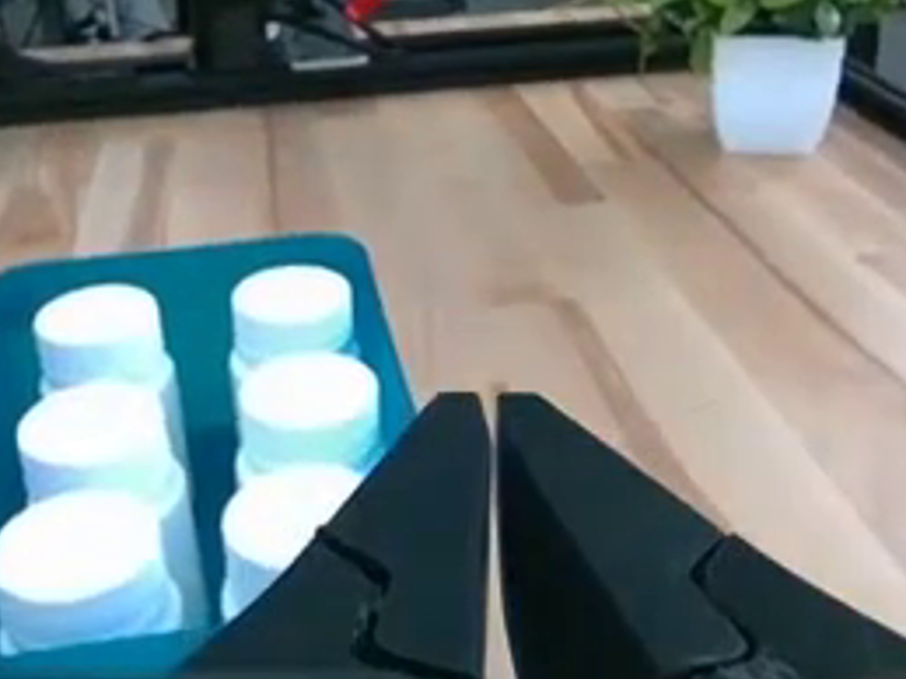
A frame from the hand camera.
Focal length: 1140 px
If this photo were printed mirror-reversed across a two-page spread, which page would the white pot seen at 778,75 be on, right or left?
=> Left.
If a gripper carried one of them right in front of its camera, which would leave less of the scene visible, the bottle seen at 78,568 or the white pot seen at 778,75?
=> The white pot.
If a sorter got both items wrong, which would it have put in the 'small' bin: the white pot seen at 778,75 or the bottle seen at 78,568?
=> The white pot.
